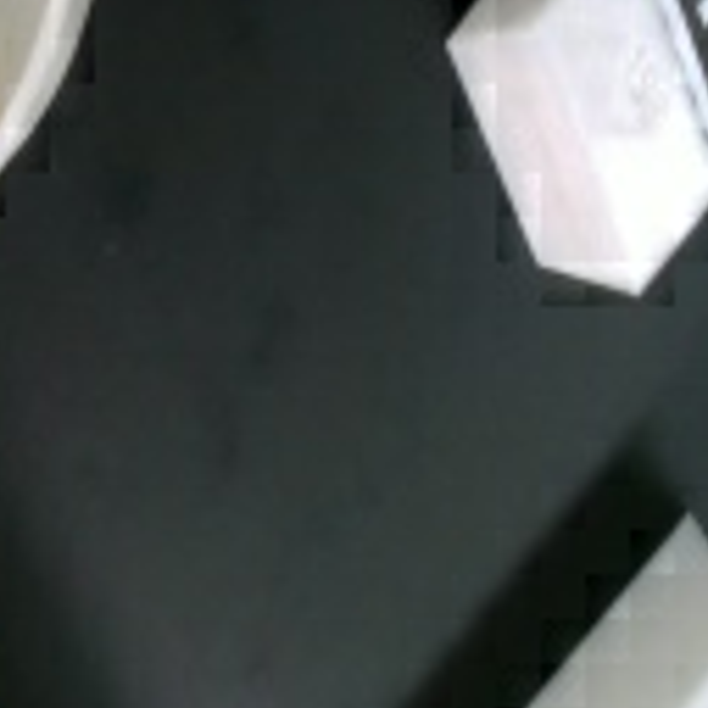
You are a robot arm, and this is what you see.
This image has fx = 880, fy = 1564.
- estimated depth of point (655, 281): 20.3 centimetres.
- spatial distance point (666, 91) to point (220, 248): 9.0 centimetres.
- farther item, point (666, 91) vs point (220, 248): Point (220, 248).
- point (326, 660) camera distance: 21.0 centimetres.
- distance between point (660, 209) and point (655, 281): 4.4 centimetres.
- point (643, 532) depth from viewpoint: 21.3 centimetres.
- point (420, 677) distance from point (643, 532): 5.5 centimetres.
